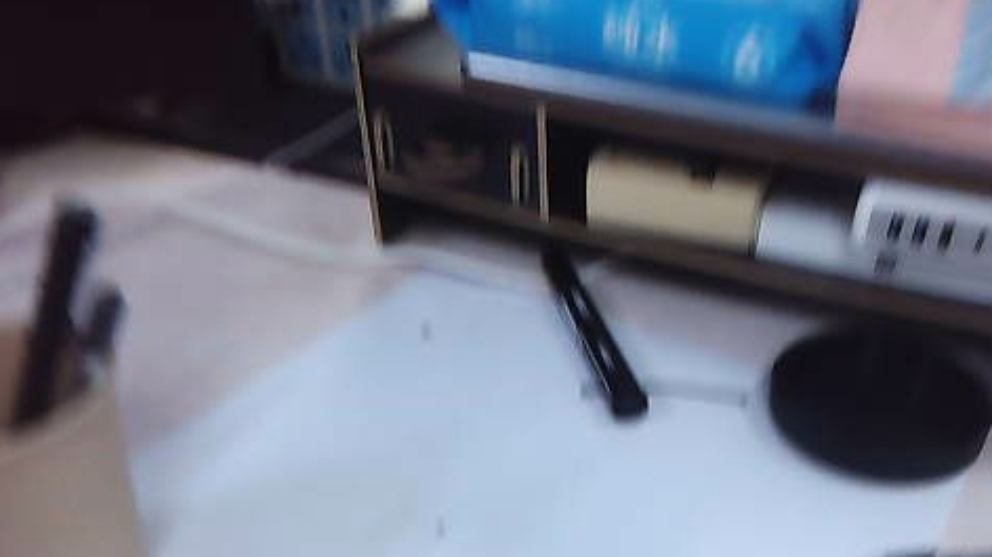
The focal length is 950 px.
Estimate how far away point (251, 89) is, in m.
0.61
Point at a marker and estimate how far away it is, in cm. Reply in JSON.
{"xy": [627, 400], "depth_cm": 44.0}
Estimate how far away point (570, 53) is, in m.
0.46
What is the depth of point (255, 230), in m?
0.57
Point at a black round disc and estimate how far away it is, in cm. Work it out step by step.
Pixel: (875, 402)
Edges: (771, 373), (985, 437)
Size in the image = sqrt((985 - 771)^2 + (437 - 373)^2) = 223 px
Actual size: about 9.7 cm
Distance from the camera = focal length * actual size / size in the image = 950 * 9.7 / 223 = 41.3 cm
